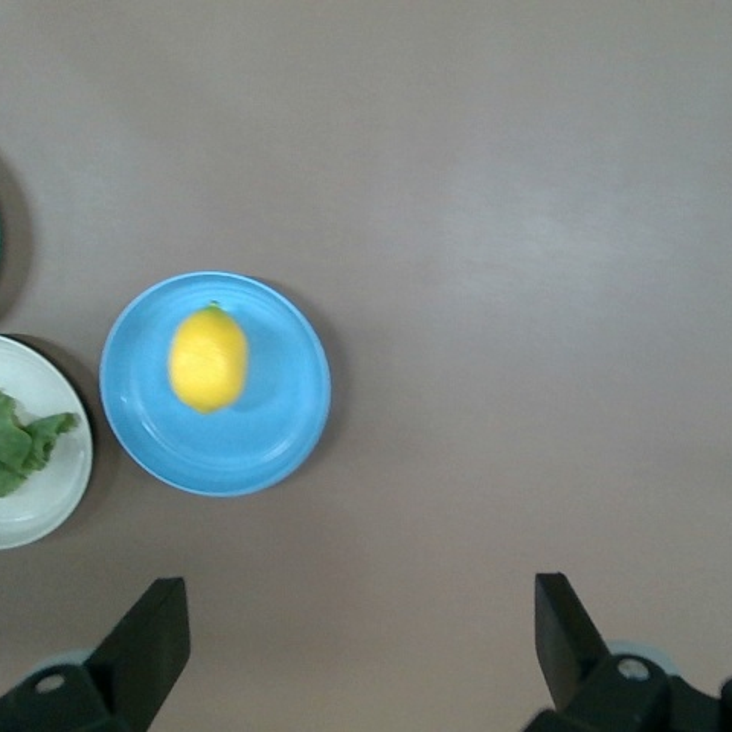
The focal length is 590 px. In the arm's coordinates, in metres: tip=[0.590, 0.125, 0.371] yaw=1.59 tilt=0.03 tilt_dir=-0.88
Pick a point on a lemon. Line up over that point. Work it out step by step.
Lemon: at (206, 357)
Where the gripper would land: (394, 379)
Gap right in the picture ≈ -0.146 m
Gap up in the picture ≈ 0.029 m
Picture right, in the arm's axes = (cos(yaw), sin(yaw)) = (cos(1.59), sin(1.59)) = (-0.019, 1.000)
Picture up, in the arm's axes = (-sin(yaw), cos(yaw)) = (-1.000, -0.019)
Move = gap right × picture right + gap up × picture up = -0.146 × (-0.019, 1.000) + 0.029 × (-1.000, -0.019) = (-0.026, -0.147) m
Target = tip + move = (0.590, 0.125) + (-0.026, -0.147) = (0.564, -0.022) m
Distance to move = √((-0.026)² + (-0.147)²) = 0.149 m
Lined up before moving (within 0.02 m)? 0.149 ≥ 0.02, so no
